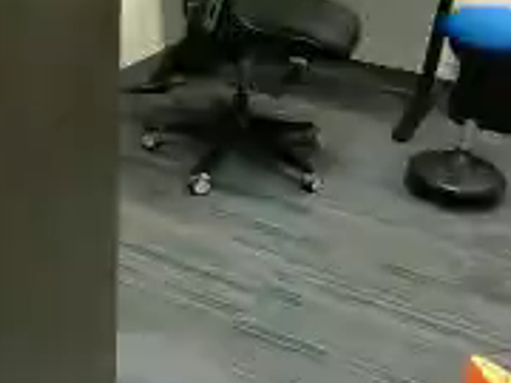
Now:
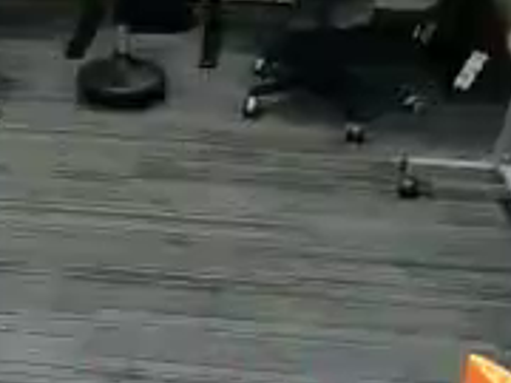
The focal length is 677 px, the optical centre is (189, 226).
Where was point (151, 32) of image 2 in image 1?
[492, 131]
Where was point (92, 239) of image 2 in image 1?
[411, 349]
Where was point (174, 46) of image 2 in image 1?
out of view
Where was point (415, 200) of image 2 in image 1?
out of view
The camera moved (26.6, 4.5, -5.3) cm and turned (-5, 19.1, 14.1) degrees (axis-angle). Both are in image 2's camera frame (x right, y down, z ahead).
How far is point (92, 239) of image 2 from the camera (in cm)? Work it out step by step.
In image 1: (411, 349)
Lens distortion: small
Without the rotation = (411, 349) rotated by (5, -19.1, -14.1) degrees = (193, 257)
Parallax in x = 193 - 92 = 101 px
Pixels from centre = 193 - 189 = 4 px
Depth = (focal length * move right - pixels from centre * move ahead) / parallax = (677 * 26.6 - 4 * (-5.3)) / 101 = (18008.2 - (-21.2)) / 101 = 18029.4 / 101 = 178.5 cm
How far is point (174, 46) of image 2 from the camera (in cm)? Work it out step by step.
In image 1: out of view, so can't triangulate
Depth by eye ≈ 287.7 cm
